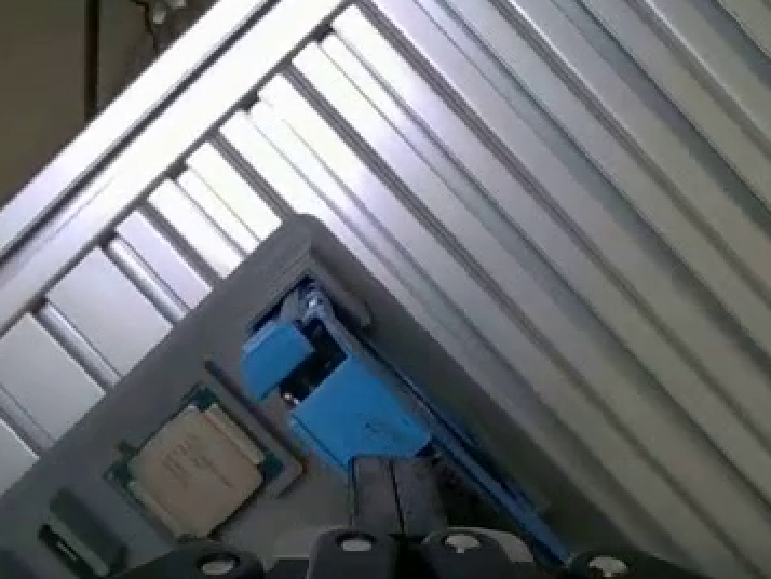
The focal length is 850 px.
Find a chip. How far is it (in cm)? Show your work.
Pixel: (199, 467)
Opposite edges: (153, 514), (239, 429)
Size in pixels = √((239 − 153)² + (514 − 429)²) = 121 px
Real size ≈ 4.8 cm
Depth = focal length × real size / size in pixels = 850 × 4.8 / 121 = 33.7 cm
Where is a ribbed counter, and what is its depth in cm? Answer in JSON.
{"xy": [713, 152], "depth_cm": 34.3}
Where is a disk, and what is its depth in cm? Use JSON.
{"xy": [333, 396], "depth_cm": 18.4}
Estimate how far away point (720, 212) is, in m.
0.34
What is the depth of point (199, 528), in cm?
33.1
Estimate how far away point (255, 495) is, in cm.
33.9
